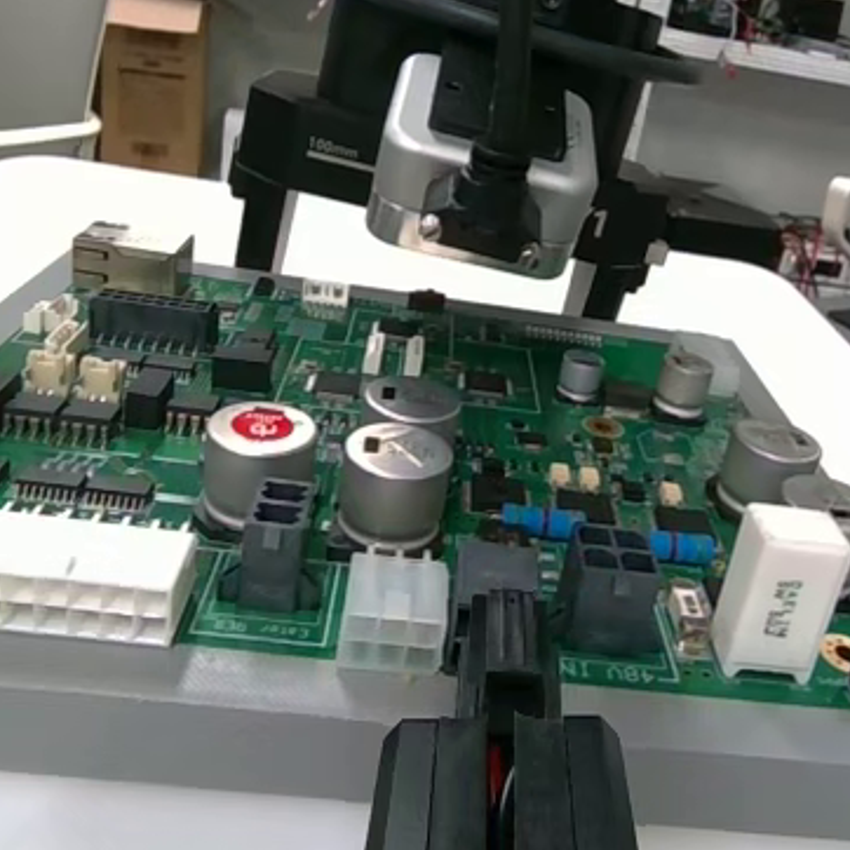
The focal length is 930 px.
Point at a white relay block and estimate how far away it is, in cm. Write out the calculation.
Location: (773, 588)
Opposite edges: (757, 674), (807, 510)
Apparent size = √((807 − 757)² + (674 − 510)²) = 171 px
Real size ≈ 2.5 cm
Distance = focal length × real size ÷ apparent size = 930 × 2.5 ÷ 171 = 13.6 cm
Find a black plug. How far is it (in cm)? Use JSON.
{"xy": [491, 630], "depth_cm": 12.1}
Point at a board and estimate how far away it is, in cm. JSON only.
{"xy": [184, 510], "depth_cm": 15.7}
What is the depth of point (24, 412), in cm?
17.1
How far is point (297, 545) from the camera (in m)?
0.130
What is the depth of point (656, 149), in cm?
291.4
